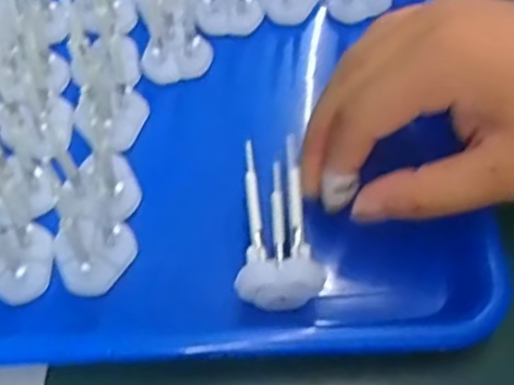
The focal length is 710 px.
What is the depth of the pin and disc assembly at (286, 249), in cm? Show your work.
Edge pixels: (291, 137), (291, 311)
Physical span ≈ 7.9 cm
Span in the image = 311 - 137 = 174 px
Distance = focal length * physical span / span in the image = 710 * 7.9 / 174 = 32.2 cm
